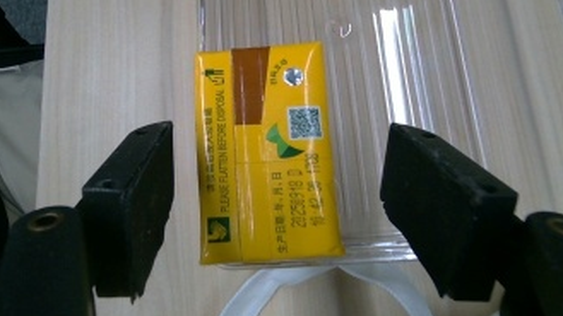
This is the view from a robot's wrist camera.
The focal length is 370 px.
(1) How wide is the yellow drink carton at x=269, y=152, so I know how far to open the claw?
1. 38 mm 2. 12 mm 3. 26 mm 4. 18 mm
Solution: 1. 38 mm
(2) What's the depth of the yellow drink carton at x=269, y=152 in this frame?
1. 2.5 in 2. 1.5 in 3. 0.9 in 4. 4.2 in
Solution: 4. 4.2 in
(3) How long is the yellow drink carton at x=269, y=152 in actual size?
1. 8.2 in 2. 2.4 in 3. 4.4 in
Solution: 2. 2.4 in
